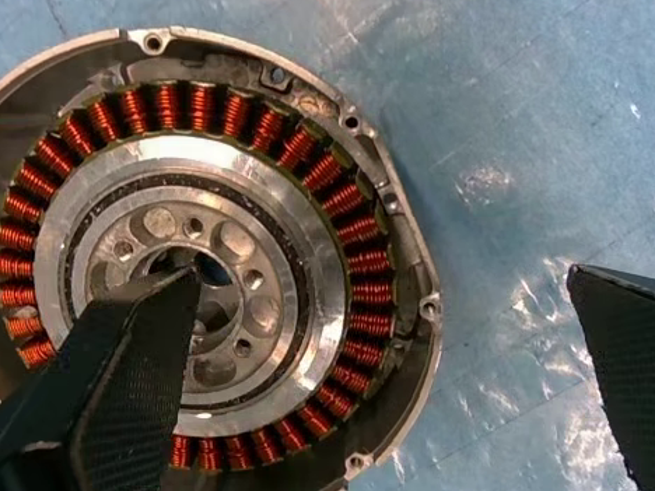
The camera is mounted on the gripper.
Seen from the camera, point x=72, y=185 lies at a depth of 100 mm.
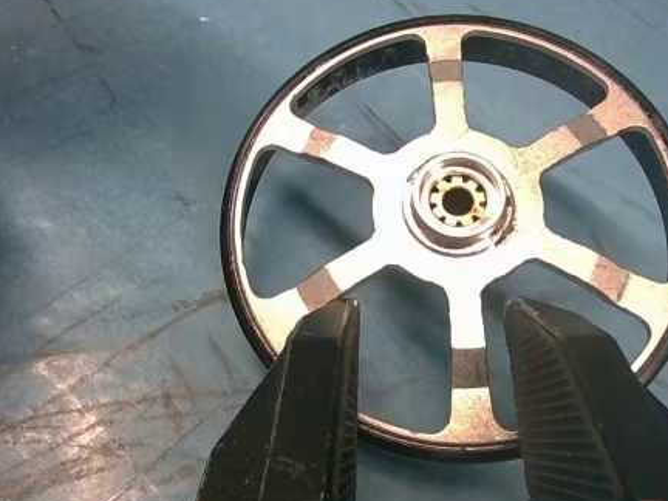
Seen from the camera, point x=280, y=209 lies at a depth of 141 mm.
